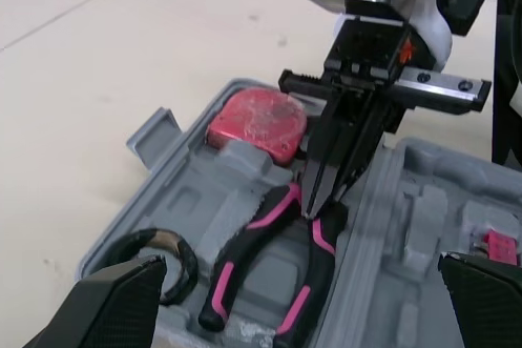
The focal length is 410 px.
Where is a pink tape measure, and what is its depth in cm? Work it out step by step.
Position in the image: (257, 122)
Edges: (219, 112), (304, 132)
Size in the image = √((304 - 219)² + (132 - 112)²) = 87 px
Actual size ≈ 5.9 cm
Depth = focal length · actual size / size in the image = 410 · 5.9 / 87 = 27.8 cm
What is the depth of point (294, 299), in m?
0.21
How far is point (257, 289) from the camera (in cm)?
21.2
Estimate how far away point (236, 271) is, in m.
0.20
